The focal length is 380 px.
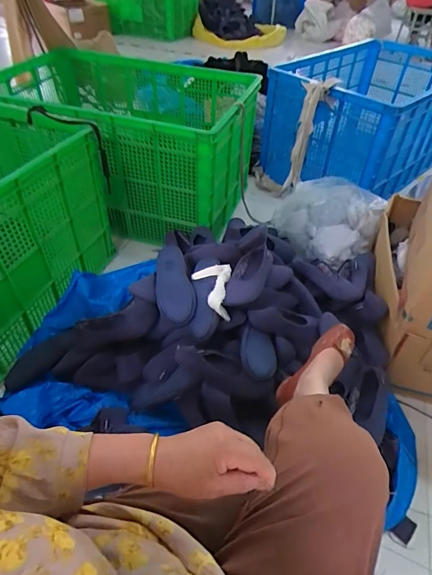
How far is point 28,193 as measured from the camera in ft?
3.446

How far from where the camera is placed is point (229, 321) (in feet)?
3.347

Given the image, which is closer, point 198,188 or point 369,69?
point 198,188

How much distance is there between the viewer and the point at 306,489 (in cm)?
41.8

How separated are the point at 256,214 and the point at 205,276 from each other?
3.117ft

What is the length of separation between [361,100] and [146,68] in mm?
1020

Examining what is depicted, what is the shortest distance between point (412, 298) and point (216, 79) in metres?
1.435

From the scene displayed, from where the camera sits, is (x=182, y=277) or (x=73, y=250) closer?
(x=182, y=277)

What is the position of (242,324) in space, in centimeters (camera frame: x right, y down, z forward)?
(7.4, 10.3, 105.1)

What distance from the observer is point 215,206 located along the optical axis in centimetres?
147.9

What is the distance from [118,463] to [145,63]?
1900mm

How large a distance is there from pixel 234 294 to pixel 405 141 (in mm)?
1305

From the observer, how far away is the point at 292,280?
45.62 inches

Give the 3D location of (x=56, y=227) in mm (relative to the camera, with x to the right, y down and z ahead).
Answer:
(-507, -192, 1202)

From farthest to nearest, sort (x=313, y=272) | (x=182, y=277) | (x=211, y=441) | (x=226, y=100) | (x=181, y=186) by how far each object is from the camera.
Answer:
1. (x=226, y=100)
2. (x=181, y=186)
3. (x=313, y=272)
4. (x=182, y=277)
5. (x=211, y=441)

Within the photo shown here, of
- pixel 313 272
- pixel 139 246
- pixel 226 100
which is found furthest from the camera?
pixel 226 100

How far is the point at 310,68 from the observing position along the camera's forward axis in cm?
204.0

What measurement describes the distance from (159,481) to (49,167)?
3.201 ft

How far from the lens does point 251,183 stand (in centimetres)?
212.4

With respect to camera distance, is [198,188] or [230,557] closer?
[230,557]

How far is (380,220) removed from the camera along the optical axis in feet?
4.761

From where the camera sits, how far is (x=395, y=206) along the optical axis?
4.850 feet

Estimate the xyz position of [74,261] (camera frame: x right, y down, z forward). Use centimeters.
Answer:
(-50.4, -9.4, 134.2)
